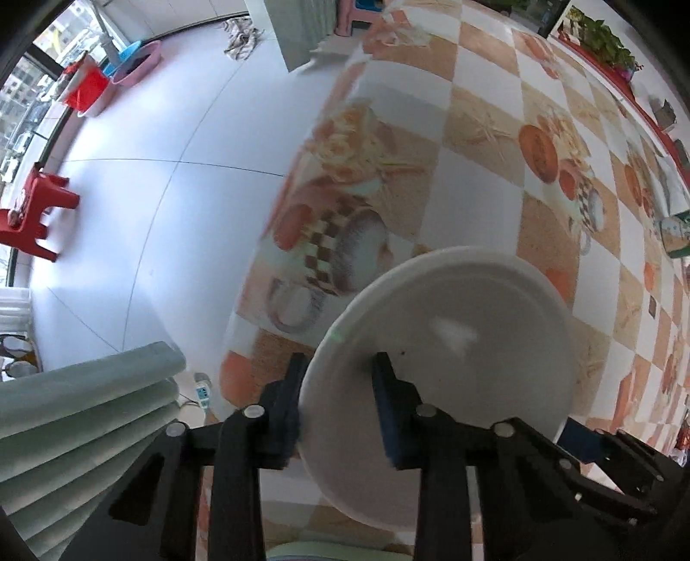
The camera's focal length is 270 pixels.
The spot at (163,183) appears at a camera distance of 0.73 metres.
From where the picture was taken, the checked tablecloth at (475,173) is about 0.13 metres away.
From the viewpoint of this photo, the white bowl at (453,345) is 0.12 metres away.
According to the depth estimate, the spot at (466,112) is 0.13 metres from the camera.
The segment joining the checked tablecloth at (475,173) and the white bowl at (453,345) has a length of 0.10 metres.
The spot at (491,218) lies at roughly 0.13 metres from the camera.
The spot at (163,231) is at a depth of 0.72 metres.
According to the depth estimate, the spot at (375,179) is 0.13 metres from the camera.
